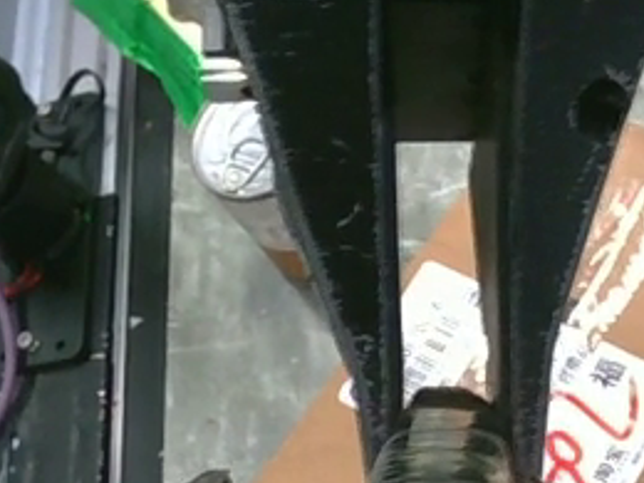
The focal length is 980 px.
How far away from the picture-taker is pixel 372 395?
15.6cm

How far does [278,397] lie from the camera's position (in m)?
0.545

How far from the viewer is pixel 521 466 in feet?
0.515

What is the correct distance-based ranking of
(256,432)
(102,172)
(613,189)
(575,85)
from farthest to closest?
1. (102,172)
2. (256,432)
3. (613,189)
4. (575,85)

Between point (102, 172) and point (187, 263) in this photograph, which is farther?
point (102, 172)

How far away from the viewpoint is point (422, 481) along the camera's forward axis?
10.4 centimetres

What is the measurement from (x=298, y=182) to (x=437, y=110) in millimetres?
50

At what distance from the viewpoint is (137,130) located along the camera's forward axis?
2.235ft

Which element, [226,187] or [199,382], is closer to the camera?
[226,187]

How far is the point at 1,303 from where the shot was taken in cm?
60.9

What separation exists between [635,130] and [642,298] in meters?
0.083

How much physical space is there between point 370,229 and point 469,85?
0.043 meters

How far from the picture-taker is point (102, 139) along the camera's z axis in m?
0.687

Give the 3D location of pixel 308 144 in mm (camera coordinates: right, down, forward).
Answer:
(-2, -13, 139)

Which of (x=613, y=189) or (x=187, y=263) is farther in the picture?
(x=187, y=263)

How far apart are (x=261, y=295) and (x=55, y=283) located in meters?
0.140

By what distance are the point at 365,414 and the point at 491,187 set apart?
42 millimetres

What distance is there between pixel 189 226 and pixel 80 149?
106mm

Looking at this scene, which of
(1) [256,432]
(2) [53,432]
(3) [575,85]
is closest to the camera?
(3) [575,85]

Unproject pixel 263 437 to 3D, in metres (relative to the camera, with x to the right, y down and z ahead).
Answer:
(-0.032, 0.109, 0.537)

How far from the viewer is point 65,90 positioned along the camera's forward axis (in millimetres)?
710

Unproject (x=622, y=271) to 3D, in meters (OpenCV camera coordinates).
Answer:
(0.127, 0.012, 0.406)

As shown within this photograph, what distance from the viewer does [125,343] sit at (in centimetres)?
60.2
